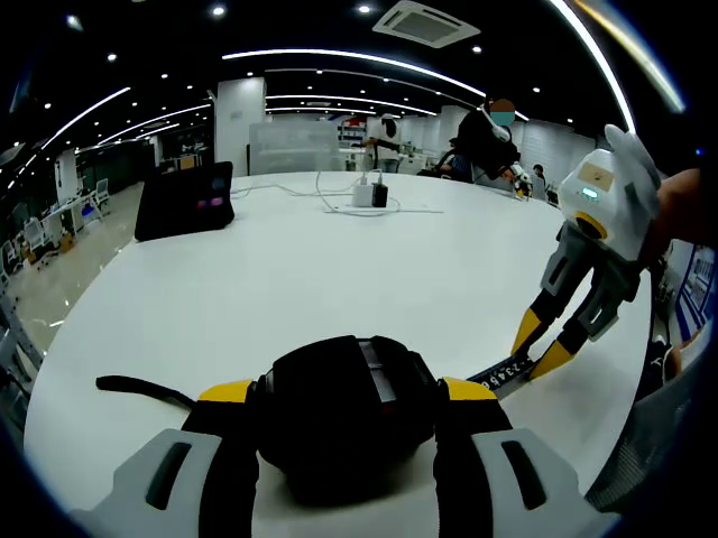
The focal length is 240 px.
Operator: Tell me the distance from the camera to the tape measure at x=357, y=404. [metres]
Robot: 0.075
Operator: How far does the point at x=475, y=283 lie from the point of view of this shot? [metres]
Robot: 0.302
Operator: Please report the distance between the lens and the point at x=214, y=120. [metres]
Robot: 3.702
Operator: Who's closer to the camera, the point at x=376, y=235 or the point at x=384, y=132?
Robot: point at x=376, y=235
